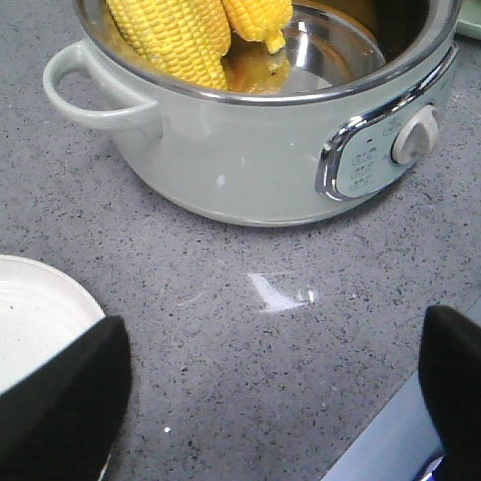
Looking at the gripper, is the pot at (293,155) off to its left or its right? The answer is right.
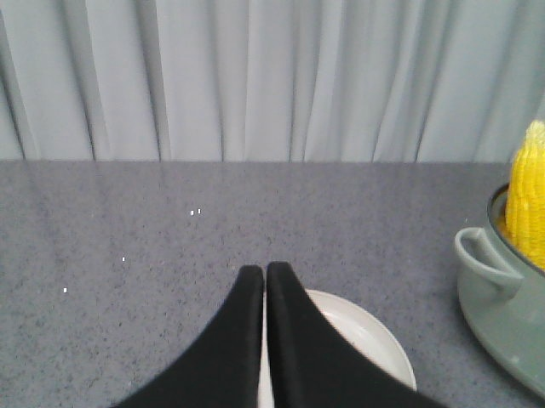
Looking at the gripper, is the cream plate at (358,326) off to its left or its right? The answer is right.
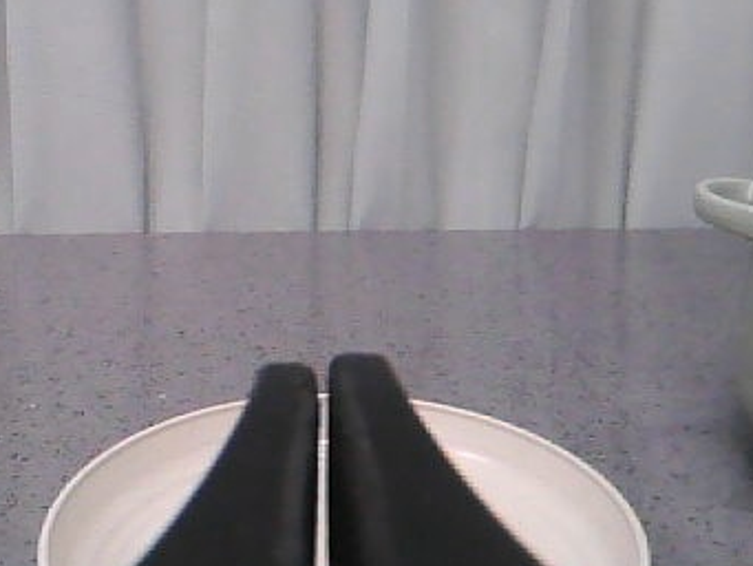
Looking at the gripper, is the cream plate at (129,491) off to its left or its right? The answer is left.
